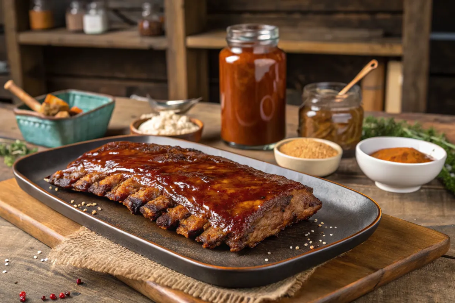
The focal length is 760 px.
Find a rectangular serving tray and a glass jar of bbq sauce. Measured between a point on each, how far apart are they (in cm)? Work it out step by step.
Rectangular serving tray: at (190, 253), depth ≈ 77.8 cm
Glass jar of bbq sauce: at (253, 88), depth ≈ 103.2 cm
Difference across the image ≈ 20.3 cm
Depth difference = 103.2 - 77.8 = 25.4 cm
Distance = √(difference across the image² + depth difference²) = √(20.3² + 25.4²) = 32.5 cm
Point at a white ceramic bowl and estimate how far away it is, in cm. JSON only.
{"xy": [396, 169], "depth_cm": 90.6}
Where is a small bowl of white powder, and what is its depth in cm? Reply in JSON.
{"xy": [168, 125], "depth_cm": 108.4}
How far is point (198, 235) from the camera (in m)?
0.80
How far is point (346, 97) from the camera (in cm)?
101.5
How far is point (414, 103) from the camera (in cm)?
142.5
